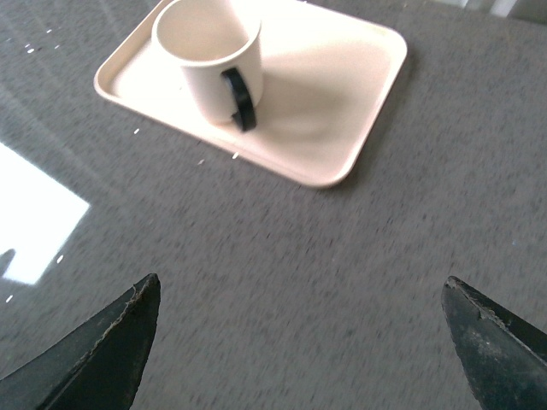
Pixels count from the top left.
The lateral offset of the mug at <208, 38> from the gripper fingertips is 72 mm left.
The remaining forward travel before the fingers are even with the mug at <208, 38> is 288 mm.
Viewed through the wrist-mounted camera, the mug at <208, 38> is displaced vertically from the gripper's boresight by 49 mm up.
